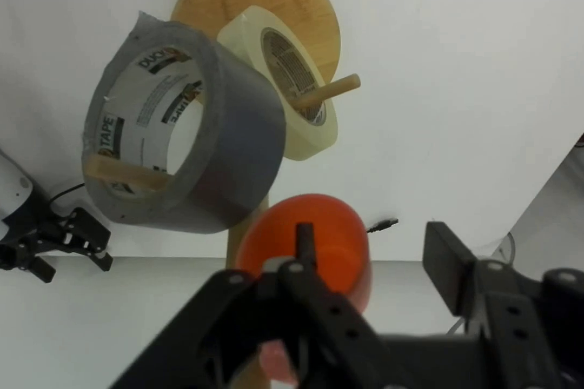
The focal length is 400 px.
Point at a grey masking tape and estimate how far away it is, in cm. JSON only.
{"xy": [171, 66], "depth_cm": 20.8}
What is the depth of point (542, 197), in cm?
90.8
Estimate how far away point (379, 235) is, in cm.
60.6
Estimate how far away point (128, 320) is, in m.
0.580
